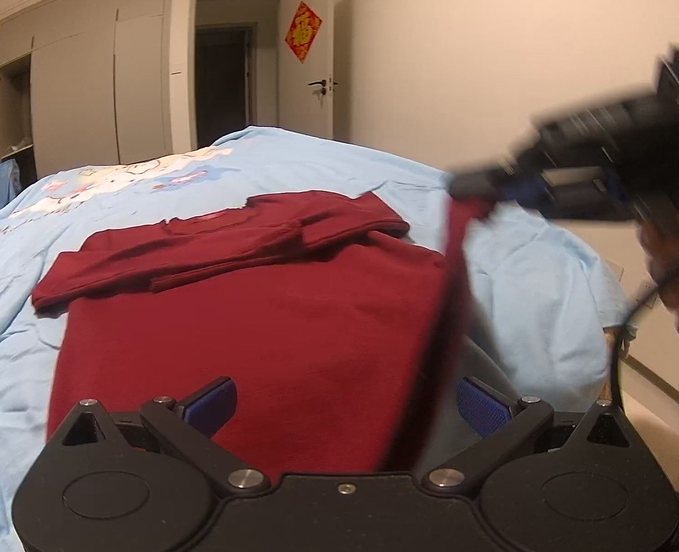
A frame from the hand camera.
Find a dark red sweater and give the pixel. Write 'NOT_FOUND' for anything that's not in the picture.
Answer:
(261, 320)
